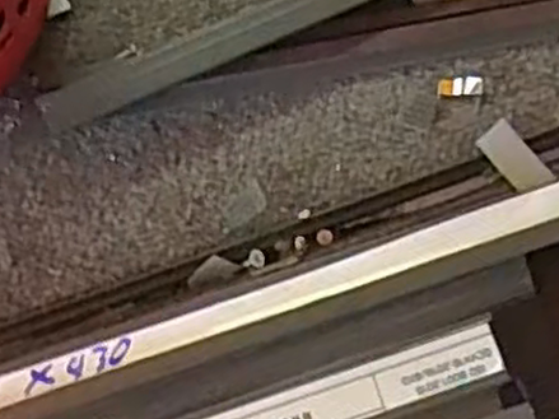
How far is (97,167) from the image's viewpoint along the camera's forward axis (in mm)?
414

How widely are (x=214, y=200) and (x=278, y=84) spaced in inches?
2.46

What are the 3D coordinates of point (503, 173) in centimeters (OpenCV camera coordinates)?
(9.8, -1.6, 40.8)

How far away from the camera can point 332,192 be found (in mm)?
408

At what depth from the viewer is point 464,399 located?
362 millimetres

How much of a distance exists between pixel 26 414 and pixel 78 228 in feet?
0.279

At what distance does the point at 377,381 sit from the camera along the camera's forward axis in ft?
1.180

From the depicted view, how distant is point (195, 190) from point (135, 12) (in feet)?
0.320

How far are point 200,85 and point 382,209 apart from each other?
9.9cm

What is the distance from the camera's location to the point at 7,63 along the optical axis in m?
0.400

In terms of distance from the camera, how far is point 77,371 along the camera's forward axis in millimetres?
360

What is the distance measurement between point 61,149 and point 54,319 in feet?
0.252

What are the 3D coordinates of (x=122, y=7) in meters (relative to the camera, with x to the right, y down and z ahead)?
(-0.074, -0.096, 0.446)

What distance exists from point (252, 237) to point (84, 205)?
0.246 feet

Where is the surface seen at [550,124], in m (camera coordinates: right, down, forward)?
(0.122, -0.038, 0.418)

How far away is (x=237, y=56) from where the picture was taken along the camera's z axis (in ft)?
1.402

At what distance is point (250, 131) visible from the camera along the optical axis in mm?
418

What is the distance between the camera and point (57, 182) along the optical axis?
0.411 m
